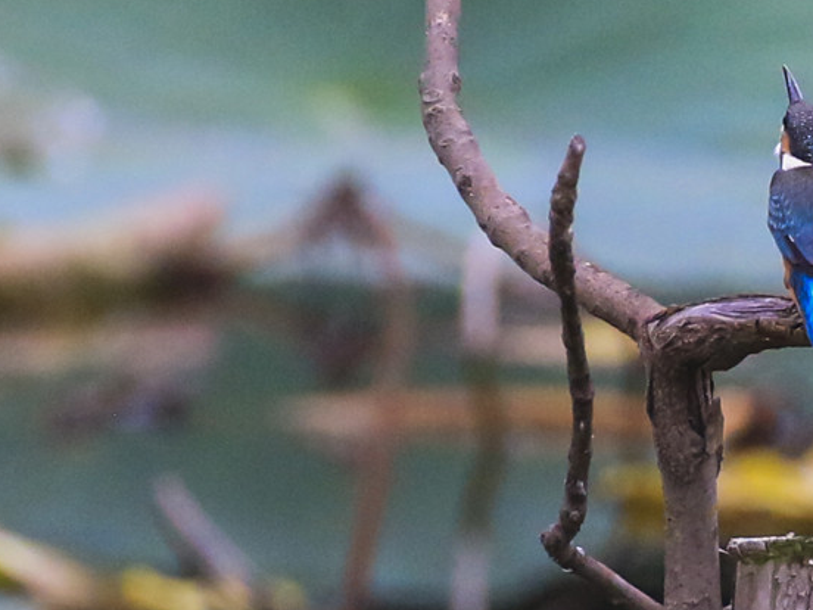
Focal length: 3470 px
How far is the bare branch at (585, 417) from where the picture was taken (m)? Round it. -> approx. 1.14 m
